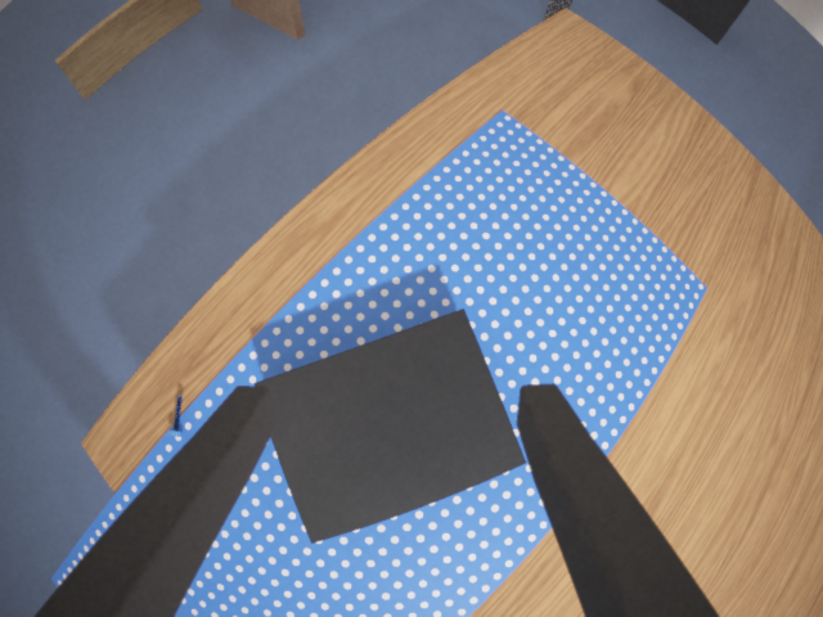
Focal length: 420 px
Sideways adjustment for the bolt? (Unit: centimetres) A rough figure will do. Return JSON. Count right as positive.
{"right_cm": -18}

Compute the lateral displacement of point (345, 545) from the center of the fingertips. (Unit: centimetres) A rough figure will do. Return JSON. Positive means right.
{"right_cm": -5}

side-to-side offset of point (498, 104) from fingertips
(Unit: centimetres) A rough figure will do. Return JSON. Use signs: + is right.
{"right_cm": 8}

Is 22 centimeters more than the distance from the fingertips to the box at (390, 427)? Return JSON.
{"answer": true}

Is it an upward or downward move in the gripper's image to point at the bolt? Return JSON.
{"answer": "down"}

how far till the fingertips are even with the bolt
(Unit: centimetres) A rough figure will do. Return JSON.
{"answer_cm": 14}

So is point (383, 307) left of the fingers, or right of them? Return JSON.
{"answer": "left"}

